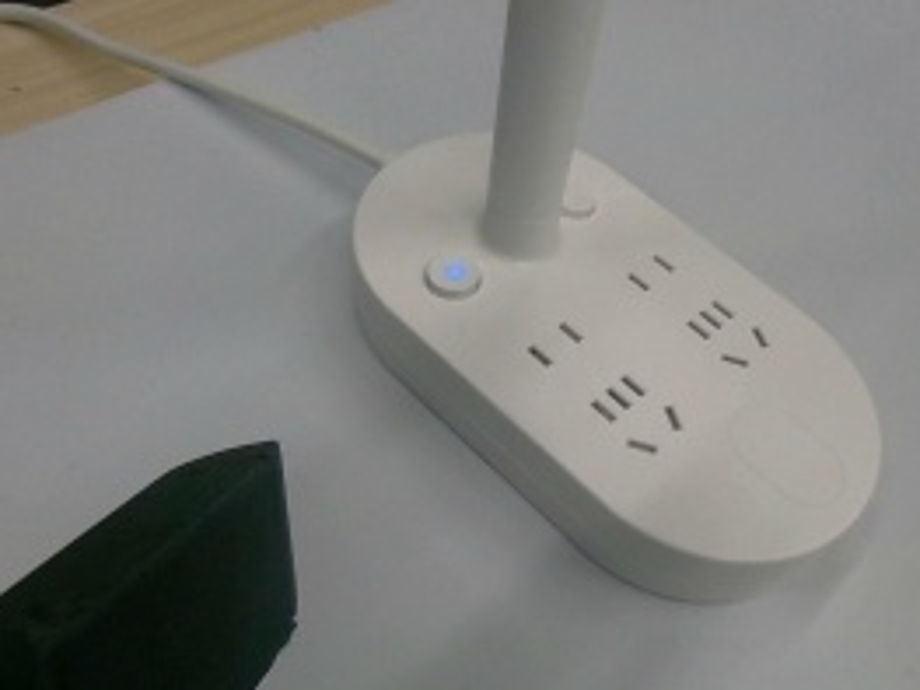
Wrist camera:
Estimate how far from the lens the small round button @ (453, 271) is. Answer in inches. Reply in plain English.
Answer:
The depth of the small round button @ (453, 271) is 8.7 in.
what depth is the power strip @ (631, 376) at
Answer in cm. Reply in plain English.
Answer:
From where the picture was taken, the power strip @ (631, 376) is about 21.4 cm away.
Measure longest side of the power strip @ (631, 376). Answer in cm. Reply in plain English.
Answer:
The length of the power strip @ (631, 376) is about 17.5 cm.
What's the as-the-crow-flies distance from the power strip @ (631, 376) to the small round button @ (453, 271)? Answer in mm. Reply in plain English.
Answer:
Measured point to point, the power strip @ (631, 376) and the small round button @ (453, 271) are 60 mm apart.
